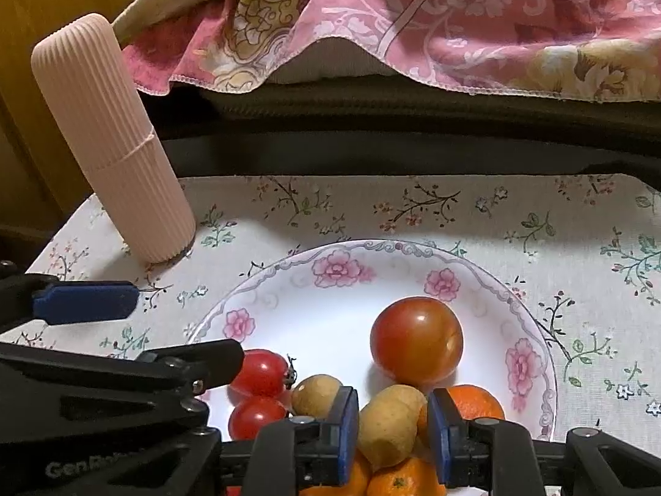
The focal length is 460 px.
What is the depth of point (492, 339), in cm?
21.3
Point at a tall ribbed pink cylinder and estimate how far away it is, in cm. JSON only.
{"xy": [111, 138], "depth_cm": 22.8}
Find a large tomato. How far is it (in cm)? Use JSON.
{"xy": [415, 340], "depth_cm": 19.1}
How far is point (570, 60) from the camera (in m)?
0.208
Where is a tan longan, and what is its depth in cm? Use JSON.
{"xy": [387, 429], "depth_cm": 16.2}
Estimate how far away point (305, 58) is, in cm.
27.3
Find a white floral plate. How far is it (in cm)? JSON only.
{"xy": [320, 309], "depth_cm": 24.8}
